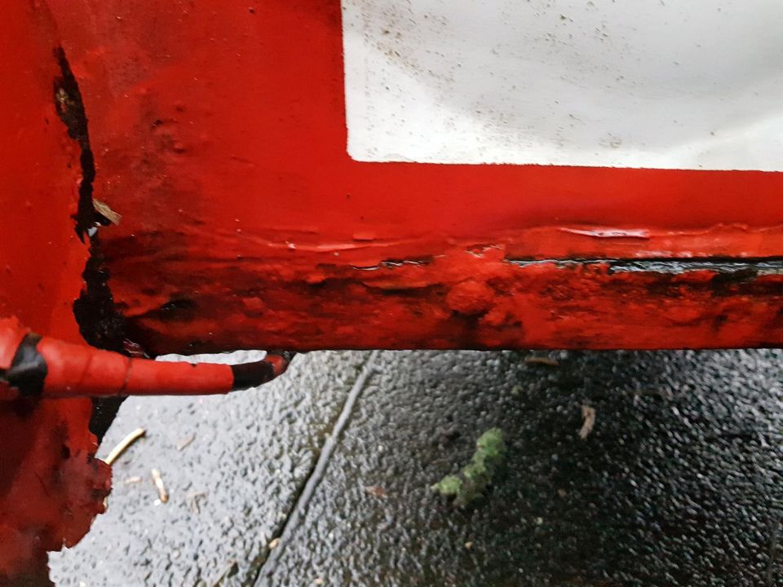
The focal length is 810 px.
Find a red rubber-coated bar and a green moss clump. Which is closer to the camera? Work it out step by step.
Red rubber-coated bar: pixel (125, 374), depth ≈ 29.1 cm
Green moss clump: pixel (475, 470), depth ≈ 52.8 cm
Comparison: 29.1 < 52.8
Closer to the camera: red rubber-coated bar
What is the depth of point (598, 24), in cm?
30.3
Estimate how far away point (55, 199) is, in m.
0.301
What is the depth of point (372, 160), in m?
0.323
